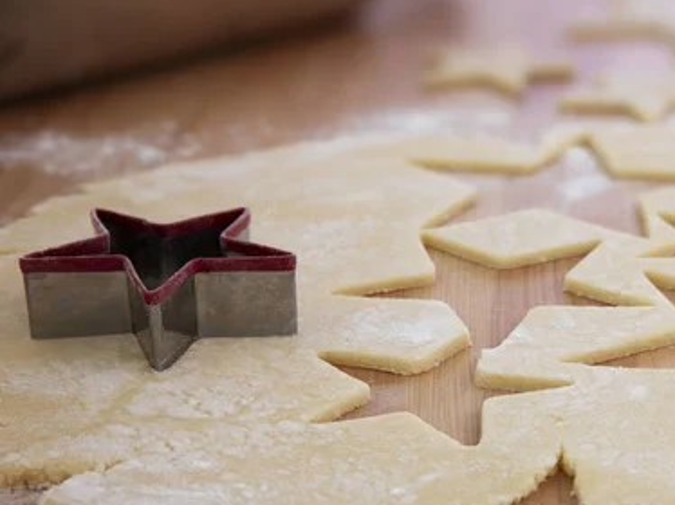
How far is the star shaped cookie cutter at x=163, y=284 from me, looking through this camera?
The star shaped cookie cutter at x=163, y=284 appears at a camera distance of 19.0 inches.
